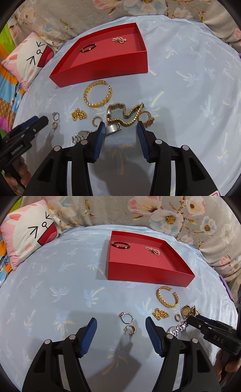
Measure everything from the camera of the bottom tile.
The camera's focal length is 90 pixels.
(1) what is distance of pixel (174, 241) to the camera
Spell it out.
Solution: Forty-six centimetres
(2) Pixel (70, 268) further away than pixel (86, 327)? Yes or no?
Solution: Yes
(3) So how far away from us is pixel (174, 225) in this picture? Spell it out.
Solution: Thirty-nine centimetres
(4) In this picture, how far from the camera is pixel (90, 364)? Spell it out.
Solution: Ten centimetres
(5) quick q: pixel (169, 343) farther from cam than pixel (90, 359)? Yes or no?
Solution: No
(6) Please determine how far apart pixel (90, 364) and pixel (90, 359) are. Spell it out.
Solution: One centimetre
